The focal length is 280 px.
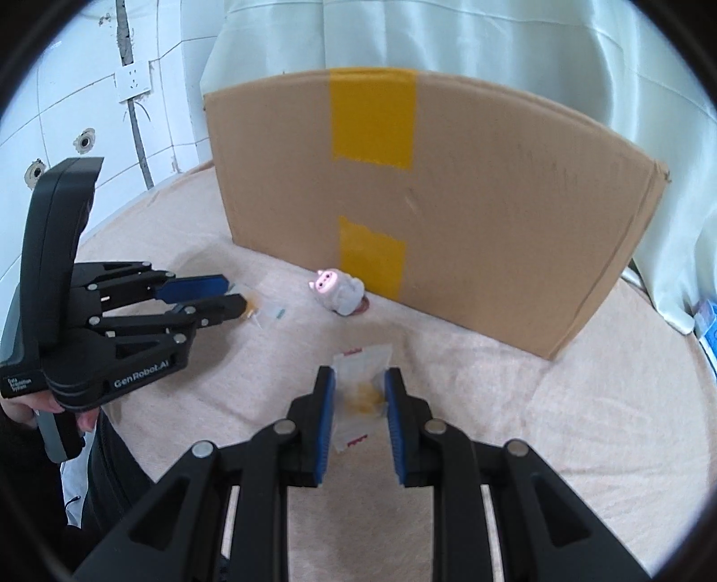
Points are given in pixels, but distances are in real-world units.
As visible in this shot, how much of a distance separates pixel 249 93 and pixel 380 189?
0.400 ft

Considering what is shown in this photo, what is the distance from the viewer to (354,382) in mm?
126

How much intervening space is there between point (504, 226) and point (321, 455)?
0.138 metres

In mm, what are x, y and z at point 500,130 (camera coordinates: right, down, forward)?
(66, -81, 96)

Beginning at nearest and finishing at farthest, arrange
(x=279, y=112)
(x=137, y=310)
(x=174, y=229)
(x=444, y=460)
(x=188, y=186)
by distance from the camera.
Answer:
(x=444, y=460) → (x=279, y=112) → (x=137, y=310) → (x=174, y=229) → (x=188, y=186)

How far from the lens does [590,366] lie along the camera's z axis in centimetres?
16.6

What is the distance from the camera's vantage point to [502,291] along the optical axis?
158 millimetres

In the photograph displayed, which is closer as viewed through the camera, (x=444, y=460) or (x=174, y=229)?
(x=444, y=460)

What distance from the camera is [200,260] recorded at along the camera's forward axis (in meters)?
0.256

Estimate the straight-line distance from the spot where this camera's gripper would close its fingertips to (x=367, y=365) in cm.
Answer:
0.8

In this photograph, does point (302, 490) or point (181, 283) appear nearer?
point (302, 490)

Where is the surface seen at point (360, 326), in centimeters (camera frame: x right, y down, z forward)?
(0.0, 1.6, 20.2)

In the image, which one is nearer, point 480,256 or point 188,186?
point 480,256

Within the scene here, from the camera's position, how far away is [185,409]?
0.149m

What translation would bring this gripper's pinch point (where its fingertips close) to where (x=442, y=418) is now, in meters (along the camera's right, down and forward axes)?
(0.049, 0.033, 0.022)

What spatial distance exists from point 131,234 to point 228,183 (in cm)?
26.4

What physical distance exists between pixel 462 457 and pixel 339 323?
0.151 metres

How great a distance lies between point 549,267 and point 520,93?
97 mm

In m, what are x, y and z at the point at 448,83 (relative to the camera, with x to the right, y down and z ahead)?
(0.041, -0.103, 0.092)

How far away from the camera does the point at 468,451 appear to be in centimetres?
6.4

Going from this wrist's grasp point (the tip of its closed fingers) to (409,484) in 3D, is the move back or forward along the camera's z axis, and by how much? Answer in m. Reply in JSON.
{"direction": "back", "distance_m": 0.065}

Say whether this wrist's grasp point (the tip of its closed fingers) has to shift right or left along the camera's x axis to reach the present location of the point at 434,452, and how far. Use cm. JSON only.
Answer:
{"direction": "right", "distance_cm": 2.1}

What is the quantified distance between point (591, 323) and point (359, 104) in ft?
0.891

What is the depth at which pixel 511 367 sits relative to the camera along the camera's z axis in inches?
6.81

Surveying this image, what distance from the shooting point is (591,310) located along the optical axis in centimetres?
13.0

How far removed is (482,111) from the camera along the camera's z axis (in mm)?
95

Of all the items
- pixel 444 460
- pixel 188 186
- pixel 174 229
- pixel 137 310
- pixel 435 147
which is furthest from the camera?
pixel 188 186
